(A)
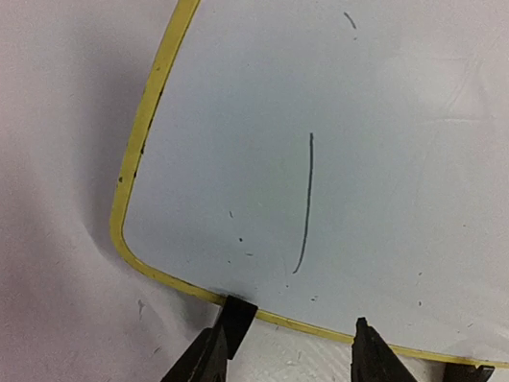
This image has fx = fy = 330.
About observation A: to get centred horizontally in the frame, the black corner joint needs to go left.
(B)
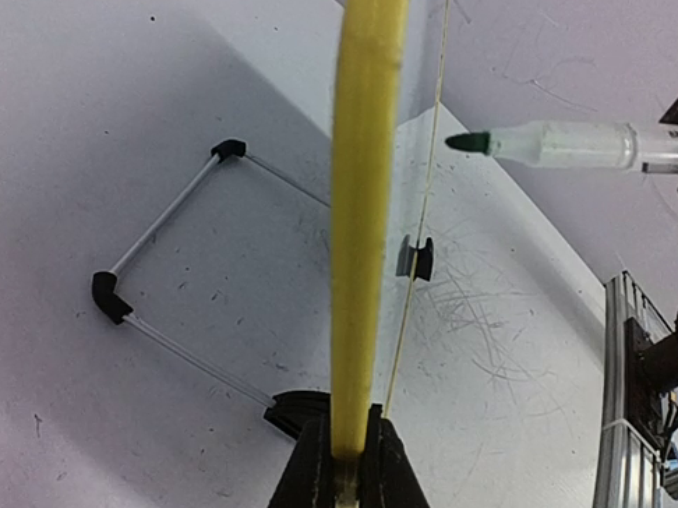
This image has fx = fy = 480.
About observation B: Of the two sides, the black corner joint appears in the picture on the left.
